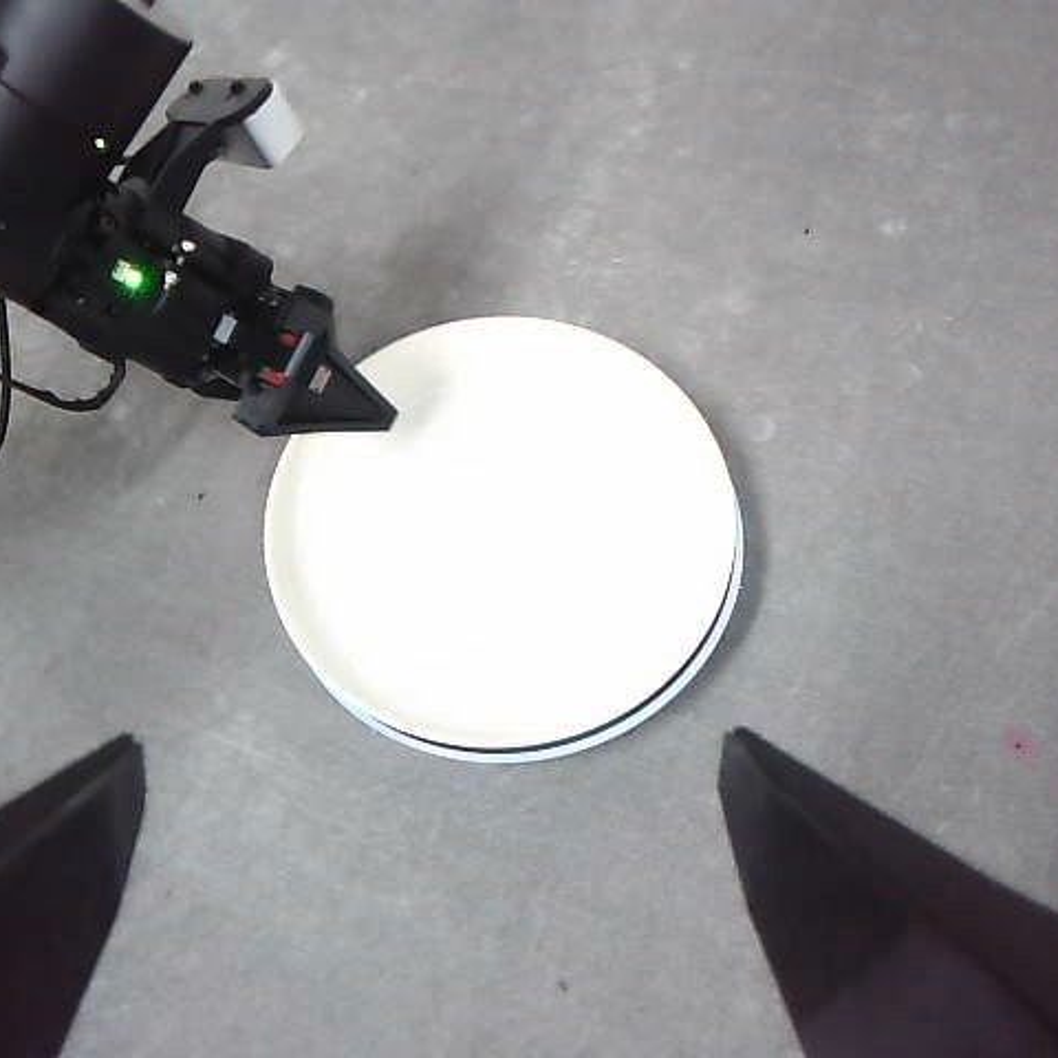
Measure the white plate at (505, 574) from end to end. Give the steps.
Real size ≈ 21.0 cm
Edges: (265, 538), (739, 538)
Size in the image = 739 − 265 = 474 px
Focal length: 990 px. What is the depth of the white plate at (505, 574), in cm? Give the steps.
Depth = focal length × real size ÷ size in the image = 990 × 21.0 ÷ 474 = 43.9 cm
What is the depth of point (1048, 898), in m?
0.351
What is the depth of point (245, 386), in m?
0.413
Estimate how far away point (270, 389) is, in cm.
41.0
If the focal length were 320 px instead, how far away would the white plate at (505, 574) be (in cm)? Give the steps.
Depth = focal length × real size ÷ size in the image = 320 × 21.0 ÷ 474 = 14.2 cm
